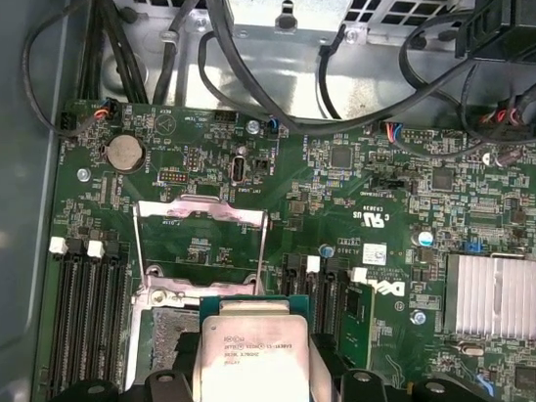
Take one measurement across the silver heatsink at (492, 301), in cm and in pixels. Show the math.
Physical size ≈ 4.1 cm
Edges: (490, 335), (495, 258)
Apparent size = √((495 - 490)² + (335 - 258)²) = 77 px
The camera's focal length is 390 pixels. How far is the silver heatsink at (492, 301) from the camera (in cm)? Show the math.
Distance from the camera = focal length · physical size / apparent size = 390 · 4.1 / 77 = 20.8 cm
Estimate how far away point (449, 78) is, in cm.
20.2
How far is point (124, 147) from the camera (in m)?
0.22
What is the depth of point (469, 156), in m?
0.22
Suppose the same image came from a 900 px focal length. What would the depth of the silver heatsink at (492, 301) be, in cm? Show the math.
Distance from the camera = focal length · physical size / apparent size = 900 · 4.1 / 77 = 47.9 cm
